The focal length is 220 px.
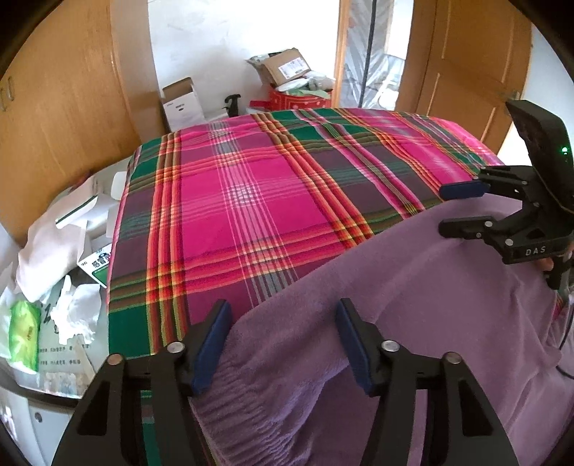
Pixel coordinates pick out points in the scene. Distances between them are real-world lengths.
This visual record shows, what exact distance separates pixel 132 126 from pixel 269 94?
2.309 ft

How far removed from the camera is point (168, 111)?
778 millimetres

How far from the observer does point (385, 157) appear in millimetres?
231

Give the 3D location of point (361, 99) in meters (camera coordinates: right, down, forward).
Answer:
(0.587, -1.138, 1.349)

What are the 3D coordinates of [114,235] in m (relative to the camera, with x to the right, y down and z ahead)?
(-0.162, -0.011, 0.164)

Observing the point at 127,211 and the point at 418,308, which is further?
the point at 127,211

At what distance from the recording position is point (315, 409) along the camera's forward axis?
0.091 meters

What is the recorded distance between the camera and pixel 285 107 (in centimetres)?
82.4

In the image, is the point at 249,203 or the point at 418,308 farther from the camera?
the point at 249,203

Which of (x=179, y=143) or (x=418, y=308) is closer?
(x=418, y=308)

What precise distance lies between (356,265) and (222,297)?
0.277ft

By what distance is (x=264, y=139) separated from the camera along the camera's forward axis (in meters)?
0.247

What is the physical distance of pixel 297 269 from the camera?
0.470 feet

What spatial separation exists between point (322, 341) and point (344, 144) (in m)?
0.230

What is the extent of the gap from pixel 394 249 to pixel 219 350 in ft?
0.404

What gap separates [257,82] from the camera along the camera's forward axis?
0.904m

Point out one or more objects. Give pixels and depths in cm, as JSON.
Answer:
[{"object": "purple garment", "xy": [413, 287], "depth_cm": 12.9}]

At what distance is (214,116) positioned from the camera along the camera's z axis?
0.970 metres
